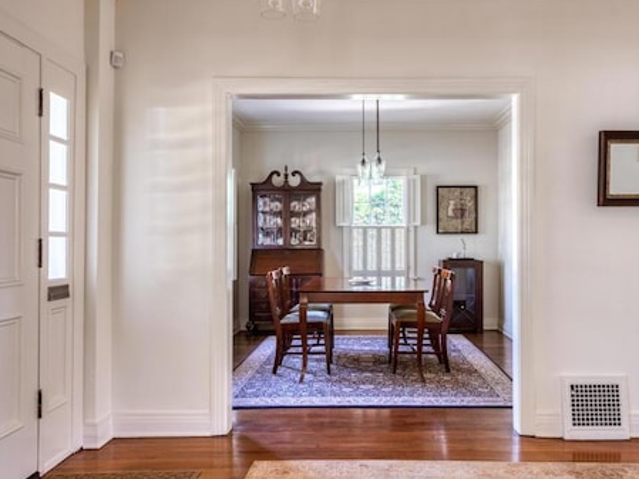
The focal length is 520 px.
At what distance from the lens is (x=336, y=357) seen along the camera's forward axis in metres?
4.92

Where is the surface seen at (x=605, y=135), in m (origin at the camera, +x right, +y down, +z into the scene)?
(1.65, -0.60, 2.84)

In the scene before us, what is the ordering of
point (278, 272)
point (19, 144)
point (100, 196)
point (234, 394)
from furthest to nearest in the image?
1. point (278, 272)
2. point (234, 394)
3. point (100, 196)
4. point (19, 144)

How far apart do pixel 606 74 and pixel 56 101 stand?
302 centimetres

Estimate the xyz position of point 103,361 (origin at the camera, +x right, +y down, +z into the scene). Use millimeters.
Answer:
(-1213, 694, 3076)

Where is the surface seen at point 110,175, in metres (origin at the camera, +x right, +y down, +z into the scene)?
(-1.20, -0.37, 3.14)

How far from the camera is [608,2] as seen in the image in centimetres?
289

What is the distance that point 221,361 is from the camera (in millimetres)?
3132

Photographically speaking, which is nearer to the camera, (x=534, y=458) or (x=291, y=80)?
(x=534, y=458)

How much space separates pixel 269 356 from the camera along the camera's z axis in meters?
5.06

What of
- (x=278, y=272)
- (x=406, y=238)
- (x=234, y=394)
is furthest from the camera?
(x=406, y=238)

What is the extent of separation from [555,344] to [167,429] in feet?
7.62

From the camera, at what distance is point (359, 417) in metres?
3.29

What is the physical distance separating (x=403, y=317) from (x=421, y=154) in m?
2.79

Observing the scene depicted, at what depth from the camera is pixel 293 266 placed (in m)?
6.19

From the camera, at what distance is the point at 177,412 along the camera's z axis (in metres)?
3.13

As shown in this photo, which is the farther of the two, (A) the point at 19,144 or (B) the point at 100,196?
(B) the point at 100,196

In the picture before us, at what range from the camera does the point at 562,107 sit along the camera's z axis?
2909 millimetres

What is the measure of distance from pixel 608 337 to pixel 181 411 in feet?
8.33

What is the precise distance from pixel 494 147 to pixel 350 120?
185cm

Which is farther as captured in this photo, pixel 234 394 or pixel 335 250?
pixel 335 250

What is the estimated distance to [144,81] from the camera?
3.16 m

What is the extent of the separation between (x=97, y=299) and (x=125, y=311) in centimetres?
20
